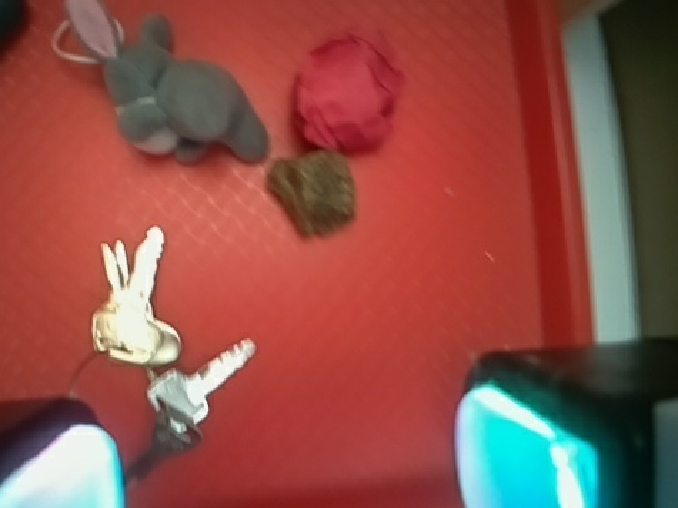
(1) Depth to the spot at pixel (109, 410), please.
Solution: 19 centimeters
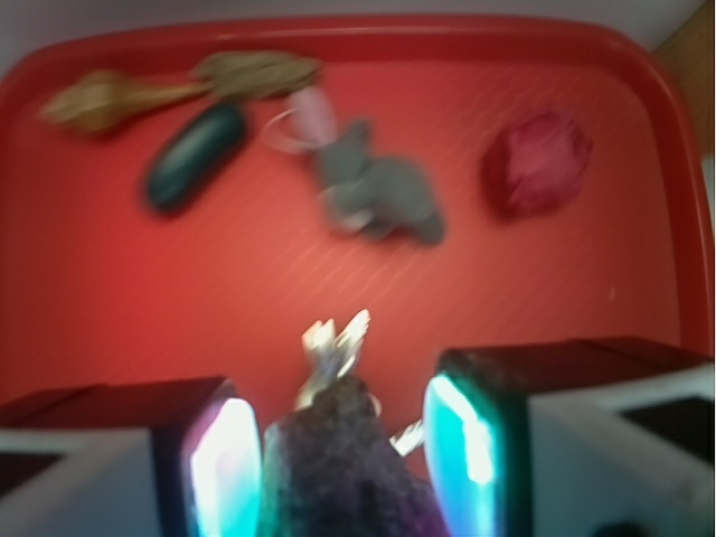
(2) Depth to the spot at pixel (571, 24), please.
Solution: 19 centimeters
